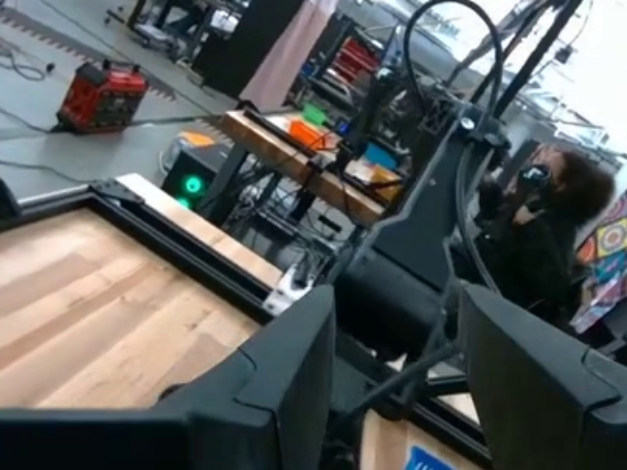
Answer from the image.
Operator: Of point (221,157) and point (281,25), which lies nearer to the camera? Answer in a sentence.
Robot: Of point (281,25) and point (221,157), the one nearer the lens is point (221,157).
Operator: Of point (110,101) and point (31,193), which lies nearer to the camera? Answer in a sentence.
Robot: Of point (31,193) and point (110,101), the one nearer the lens is point (31,193).
Operator: Of point (100,90) and point (295,441), which lies nearer to the camera? Answer in a sentence.
Robot: Of point (295,441) and point (100,90), the one nearer the lens is point (295,441).
Operator: Please estimate how far point (530,445) lies from point (295,441). (Unit: feet) Answer in a sentence.
Robot: A straight line from point (530,445) to point (295,441) would be 0.1 ft long.
Operator: Tell me how far it is between point (221,157) and point (281,25). (Unit: feet) Answer in a sentence.
Robot: The distance separating point (221,157) and point (281,25) is roughly 11.0 ft.
Operator: Tell me the distance between point (31,193) and point (110,101). (Unit: feet) Answer in a sentence.
Robot: A string stretched from point (31,193) to point (110,101) would measure 3.4 ft.
